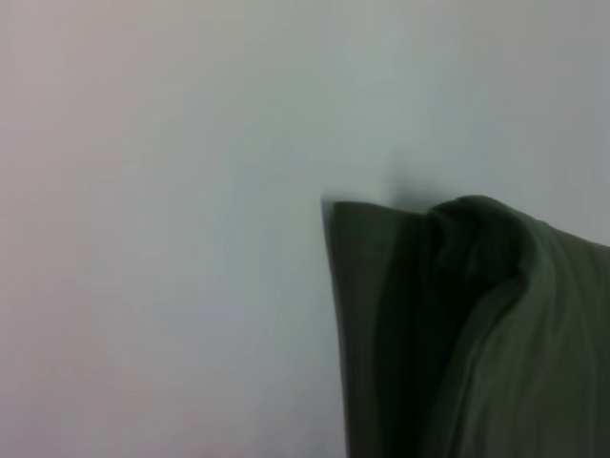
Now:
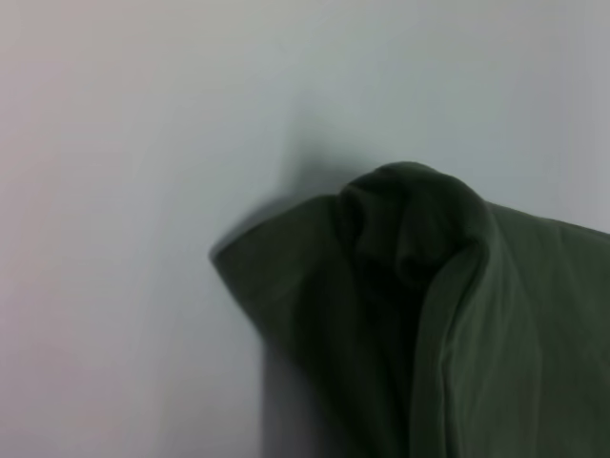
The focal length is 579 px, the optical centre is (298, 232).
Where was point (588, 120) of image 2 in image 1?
out of view
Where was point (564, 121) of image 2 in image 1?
[607, 156]
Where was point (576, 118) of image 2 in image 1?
out of view
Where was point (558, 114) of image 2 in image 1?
[600, 149]
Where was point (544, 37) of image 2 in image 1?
[586, 81]
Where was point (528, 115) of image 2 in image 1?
[574, 151]
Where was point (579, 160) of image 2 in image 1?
out of view
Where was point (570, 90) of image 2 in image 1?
out of view
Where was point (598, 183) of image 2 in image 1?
out of view
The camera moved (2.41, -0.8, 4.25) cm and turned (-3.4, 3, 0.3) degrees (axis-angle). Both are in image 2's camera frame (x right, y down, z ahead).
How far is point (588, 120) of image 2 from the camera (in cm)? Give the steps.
Same point in image 1: out of view, so can't triangulate
Estimated depth: about 42.2 cm
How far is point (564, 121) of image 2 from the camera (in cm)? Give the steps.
Same point in image 1: (607, 156)
Lens distortion: small
With the camera's turn undone = (607, 156) rotated by (3.4, -3, -0.3) degrees = (571, 122)
Shift in x = 571 - 564 = 7 px, too small to triangulate
Estimated depth: about 38.3 cm
